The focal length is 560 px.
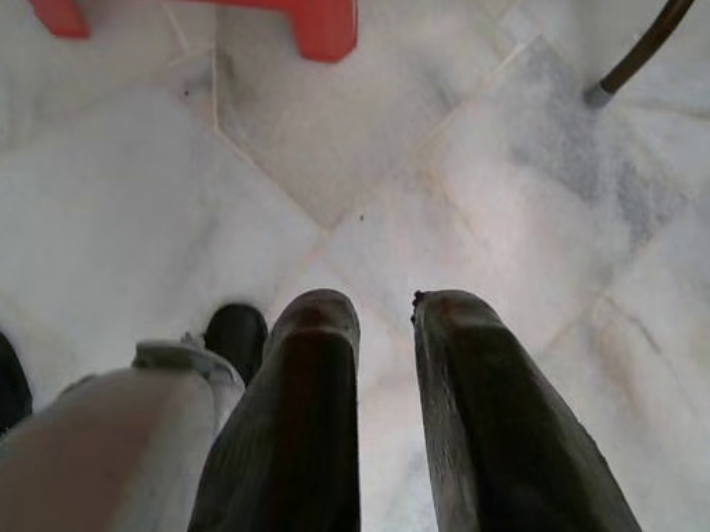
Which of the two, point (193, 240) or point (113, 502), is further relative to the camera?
point (193, 240)

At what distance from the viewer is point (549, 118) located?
64.6 cm

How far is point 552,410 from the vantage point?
0.206 ft

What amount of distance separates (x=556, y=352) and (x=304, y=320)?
631 mm

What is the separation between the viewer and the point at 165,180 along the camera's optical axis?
61.7 centimetres

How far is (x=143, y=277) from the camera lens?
618mm

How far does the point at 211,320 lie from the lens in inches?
24.39

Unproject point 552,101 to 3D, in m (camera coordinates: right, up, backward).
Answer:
(0.231, 0.192, -0.646)

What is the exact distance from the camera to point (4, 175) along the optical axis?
0.607m

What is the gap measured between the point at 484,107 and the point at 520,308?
0.238 metres

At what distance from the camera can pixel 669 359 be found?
66.2 centimetres

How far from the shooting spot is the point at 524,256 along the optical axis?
2.125 ft

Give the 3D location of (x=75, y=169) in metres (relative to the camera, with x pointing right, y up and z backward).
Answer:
(-0.308, 0.106, -0.611)

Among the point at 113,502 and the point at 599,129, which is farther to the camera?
the point at 599,129

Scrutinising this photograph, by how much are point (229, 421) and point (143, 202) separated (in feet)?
1.967

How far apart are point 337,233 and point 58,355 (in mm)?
337

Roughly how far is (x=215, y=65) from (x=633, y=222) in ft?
1.696

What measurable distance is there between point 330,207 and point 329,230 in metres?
0.027

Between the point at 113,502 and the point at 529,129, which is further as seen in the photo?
the point at 529,129

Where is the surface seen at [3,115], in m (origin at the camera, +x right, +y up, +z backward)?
(-0.384, 0.164, -0.606)

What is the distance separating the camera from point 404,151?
63.5cm
